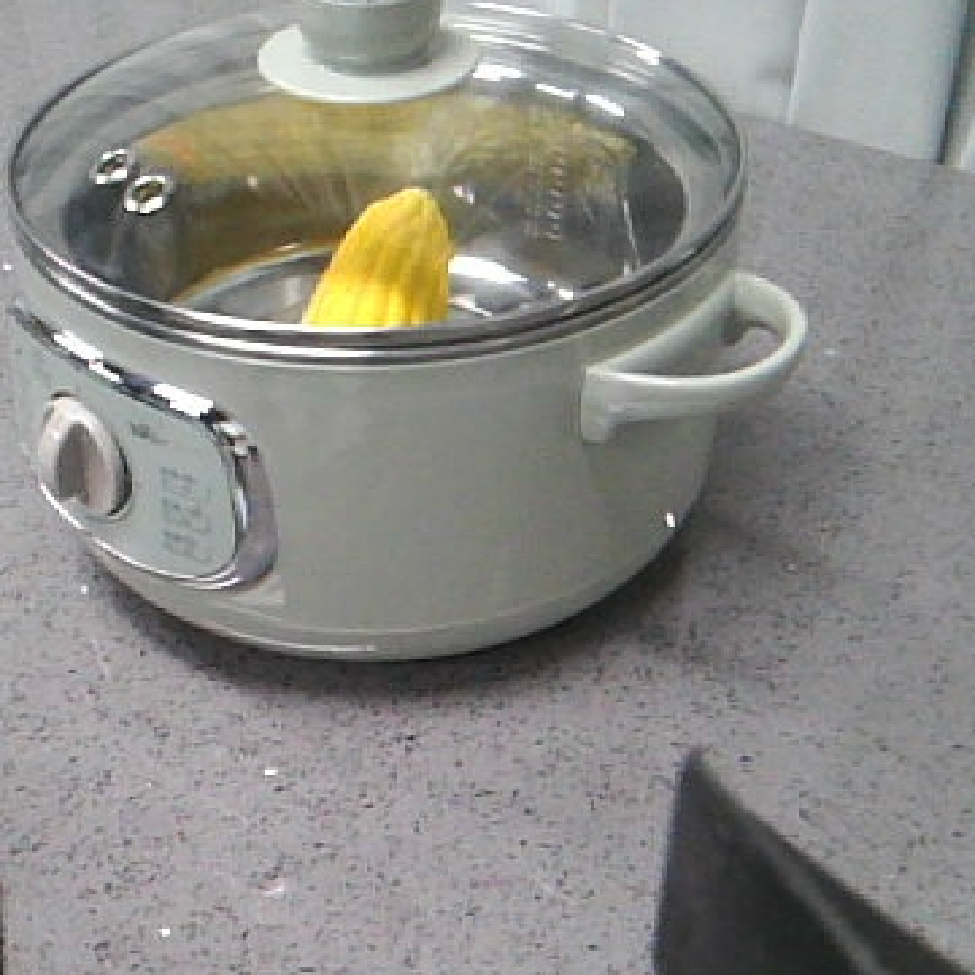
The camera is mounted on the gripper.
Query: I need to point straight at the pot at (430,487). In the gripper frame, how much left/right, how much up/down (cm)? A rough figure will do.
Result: It's 3 centimeters to the right and 5 centimeters down in the gripper's frame.
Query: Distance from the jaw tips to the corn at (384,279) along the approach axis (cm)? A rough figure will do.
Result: 37 centimeters.
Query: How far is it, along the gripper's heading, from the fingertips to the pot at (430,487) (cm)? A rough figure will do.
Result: 26 centimeters in the pointing direction.
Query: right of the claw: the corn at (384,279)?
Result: Yes.
